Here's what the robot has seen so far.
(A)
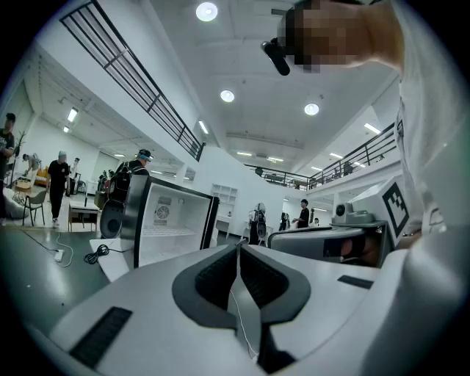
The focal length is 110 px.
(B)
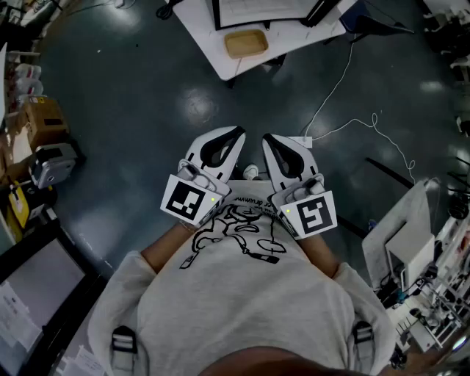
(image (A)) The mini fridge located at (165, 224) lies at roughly 2.1 ft from the camera.
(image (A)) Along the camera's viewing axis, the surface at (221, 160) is 15.2 ft out.
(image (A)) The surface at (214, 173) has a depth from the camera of 14.7 ft.
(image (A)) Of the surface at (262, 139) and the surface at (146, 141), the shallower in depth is the surface at (146, 141).
